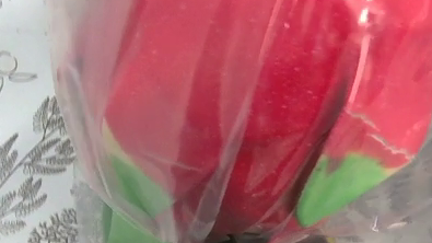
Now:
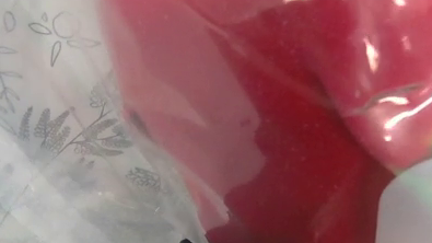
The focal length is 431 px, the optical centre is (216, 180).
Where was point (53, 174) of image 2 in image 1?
[6, 195]
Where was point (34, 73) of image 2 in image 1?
out of view
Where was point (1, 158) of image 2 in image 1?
out of view
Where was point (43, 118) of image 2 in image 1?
out of view
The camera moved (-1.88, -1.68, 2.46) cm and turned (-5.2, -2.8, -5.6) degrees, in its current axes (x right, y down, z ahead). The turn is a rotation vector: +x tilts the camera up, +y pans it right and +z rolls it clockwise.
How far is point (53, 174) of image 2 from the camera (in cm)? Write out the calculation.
Match in image 1: (6, 195)
Lens distortion: small
With the camera's turn undone = (6, 195) rotated by (5.2, 2.8, 5.6) degrees = (32, 137)
Parallax in y = 137 − 174 = -37 px
Pixels from centre = 137 − 180 = -43 px
Depth = (focal length × move down − pixels from centre × move ahead) ÷ parallax = (431 × (-1.68) − (-43) × 2.46) ÷ (-37) = (-724.08 − (-105.78)) ÷ (-37) = -618.3 ÷ (-37) = 16.7 cm
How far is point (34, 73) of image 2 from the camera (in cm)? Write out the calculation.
Match in image 1: out of view, so can't triangulate
Depth by eye ≈ 14.3 cm
